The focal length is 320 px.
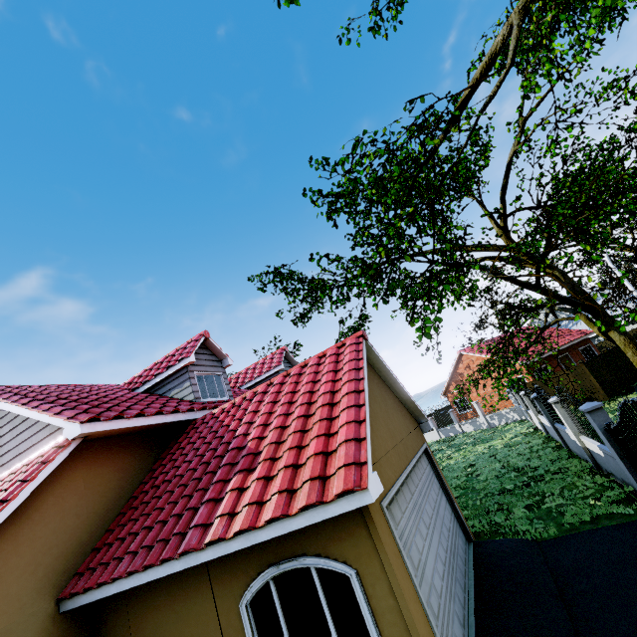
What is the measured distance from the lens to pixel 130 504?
23.5 ft

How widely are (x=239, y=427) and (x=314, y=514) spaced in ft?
11.9

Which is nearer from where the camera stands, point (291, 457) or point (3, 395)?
point (291, 457)

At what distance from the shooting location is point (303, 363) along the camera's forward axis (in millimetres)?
8195

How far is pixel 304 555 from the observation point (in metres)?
4.48

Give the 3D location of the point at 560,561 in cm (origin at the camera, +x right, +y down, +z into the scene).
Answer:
(513, 515, 674)

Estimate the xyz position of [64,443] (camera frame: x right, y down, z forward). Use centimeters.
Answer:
(-538, 264, 674)

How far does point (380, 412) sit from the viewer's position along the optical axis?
271 inches

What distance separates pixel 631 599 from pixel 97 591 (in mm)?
8773

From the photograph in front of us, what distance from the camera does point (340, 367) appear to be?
6.81 m

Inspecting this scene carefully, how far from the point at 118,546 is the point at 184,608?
1.80 m

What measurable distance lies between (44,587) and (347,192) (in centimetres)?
970

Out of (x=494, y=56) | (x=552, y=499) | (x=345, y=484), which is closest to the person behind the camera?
(x=345, y=484)

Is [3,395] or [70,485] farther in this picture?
[3,395]

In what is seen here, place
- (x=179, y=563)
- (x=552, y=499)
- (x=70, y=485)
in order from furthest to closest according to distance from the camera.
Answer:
(x=552, y=499)
(x=70, y=485)
(x=179, y=563)

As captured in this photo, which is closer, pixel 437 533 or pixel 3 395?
pixel 437 533

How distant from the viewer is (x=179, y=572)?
209 inches

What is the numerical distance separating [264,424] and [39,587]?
15.1 feet

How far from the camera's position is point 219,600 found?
491 cm

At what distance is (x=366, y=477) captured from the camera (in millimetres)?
3910

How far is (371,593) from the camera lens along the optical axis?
4039 mm

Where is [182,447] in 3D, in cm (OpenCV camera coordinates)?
(-349, 331, 817)

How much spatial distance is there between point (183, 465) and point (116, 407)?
106 inches
